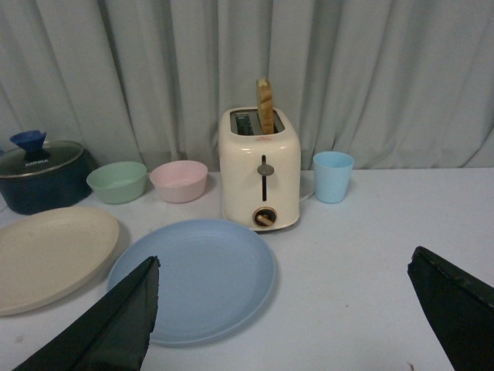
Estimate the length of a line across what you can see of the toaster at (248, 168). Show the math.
Physical size ≈ 12.4 cm
Edge pixels: (221, 170), (299, 167)
Apparent size = sqrt((299 - 221)^2 + (170 - 167)^2) = 78 px
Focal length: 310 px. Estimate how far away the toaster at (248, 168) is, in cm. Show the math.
Distance = focal length * physical size / apparent size = 310 * 12.4 / 78 = 49.3 cm
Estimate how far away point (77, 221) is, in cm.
55.0
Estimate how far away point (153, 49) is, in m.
0.551
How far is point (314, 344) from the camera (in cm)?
35.2
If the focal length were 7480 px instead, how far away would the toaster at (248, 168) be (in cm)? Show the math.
Distance = focal length * physical size / apparent size = 7480 * 12.4 / 78 = 1189.1 cm
